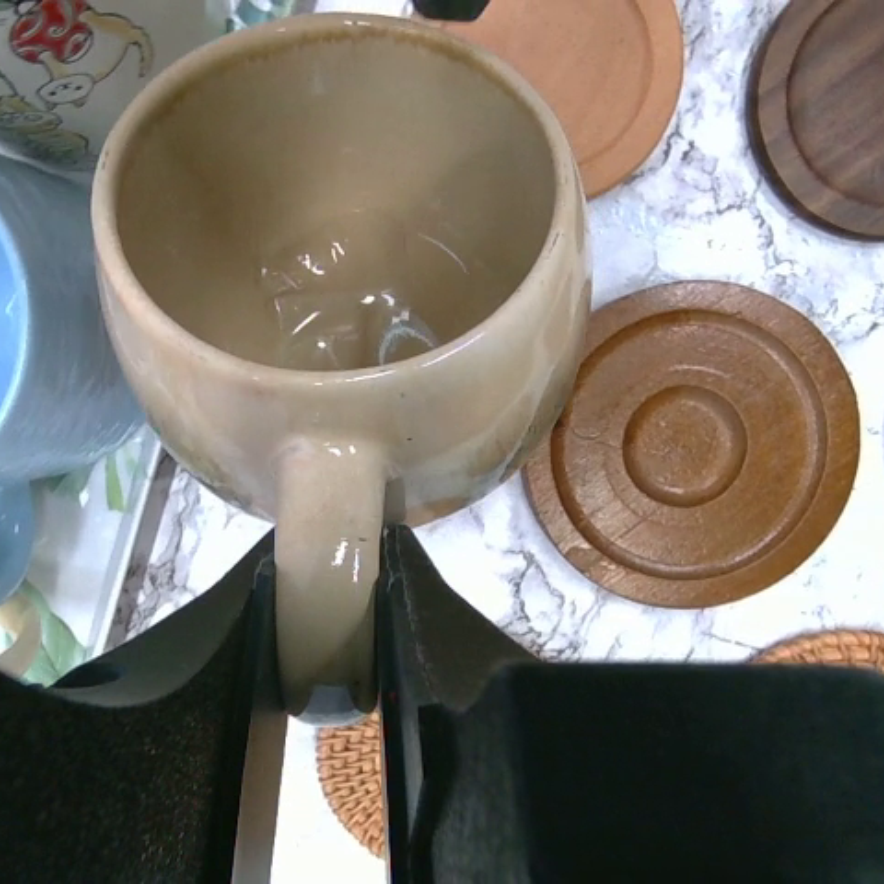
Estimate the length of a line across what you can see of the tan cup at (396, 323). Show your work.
Actual size ~ 8.4 cm
Edge pixels: (163, 437), (584, 233)
Apparent size = sqrt((584 - 163)**2 + (437 - 233)**2) = 468 px
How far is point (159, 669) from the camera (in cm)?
7.7
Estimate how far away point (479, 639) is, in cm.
8.6
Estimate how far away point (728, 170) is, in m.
0.24
